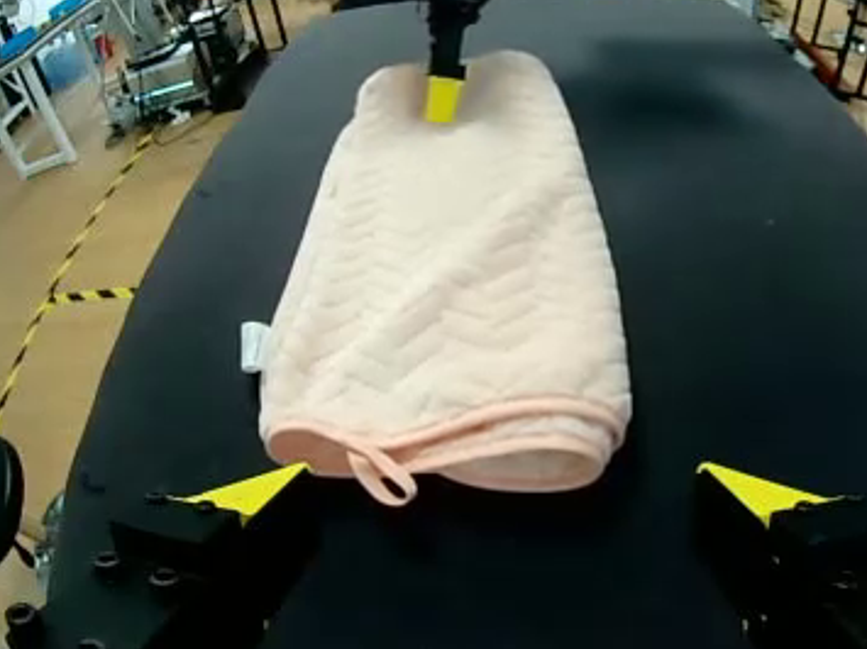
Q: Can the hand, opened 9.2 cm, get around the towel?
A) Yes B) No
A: B)
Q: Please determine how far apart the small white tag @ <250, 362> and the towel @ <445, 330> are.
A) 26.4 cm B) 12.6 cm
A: B)
